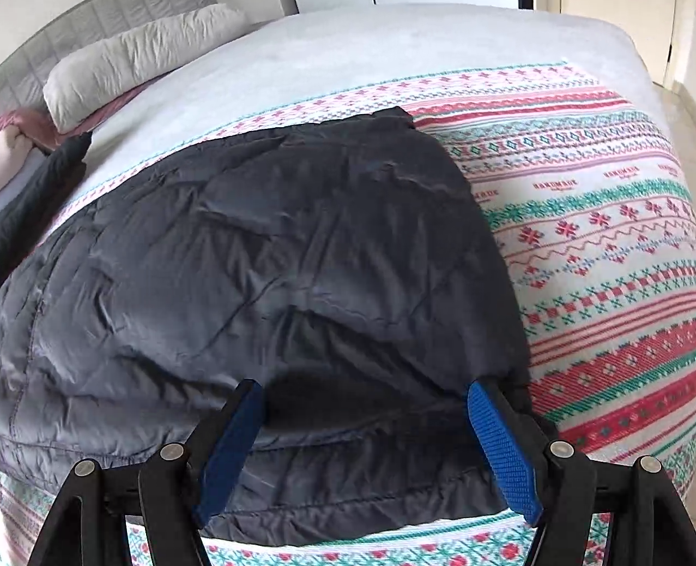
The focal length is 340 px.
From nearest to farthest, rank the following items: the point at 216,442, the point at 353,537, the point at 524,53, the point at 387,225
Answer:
the point at 216,442, the point at 353,537, the point at 387,225, the point at 524,53

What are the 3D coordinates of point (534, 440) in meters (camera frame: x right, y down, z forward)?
(0.047, 0.040, 0.068)

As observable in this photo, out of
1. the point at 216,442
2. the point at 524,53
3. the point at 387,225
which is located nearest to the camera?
the point at 216,442

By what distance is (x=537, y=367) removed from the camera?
136 mm

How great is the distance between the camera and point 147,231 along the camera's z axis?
0.557 feet

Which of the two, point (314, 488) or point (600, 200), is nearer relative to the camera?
point (314, 488)

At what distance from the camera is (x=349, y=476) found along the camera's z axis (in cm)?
9.7

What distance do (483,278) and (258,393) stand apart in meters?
0.09

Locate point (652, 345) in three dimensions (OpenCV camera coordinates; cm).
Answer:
(15.7, 3.2, 11.8)

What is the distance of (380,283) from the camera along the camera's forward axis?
0.12m

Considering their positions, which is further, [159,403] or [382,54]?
[382,54]

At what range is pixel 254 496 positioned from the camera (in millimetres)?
99

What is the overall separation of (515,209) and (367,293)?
0.14 m

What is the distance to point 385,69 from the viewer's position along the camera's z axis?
1.368ft

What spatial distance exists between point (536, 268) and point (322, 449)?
148mm

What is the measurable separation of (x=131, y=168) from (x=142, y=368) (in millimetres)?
468

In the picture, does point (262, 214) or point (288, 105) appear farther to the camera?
point (288, 105)

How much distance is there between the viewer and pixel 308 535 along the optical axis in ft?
0.31

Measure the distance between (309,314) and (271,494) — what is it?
2.66 inches

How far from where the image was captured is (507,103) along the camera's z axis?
296 mm

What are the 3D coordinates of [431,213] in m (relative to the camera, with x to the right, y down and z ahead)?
(0.036, -0.030, 0.140)

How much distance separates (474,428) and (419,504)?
0.107 feet

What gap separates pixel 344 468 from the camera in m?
0.10
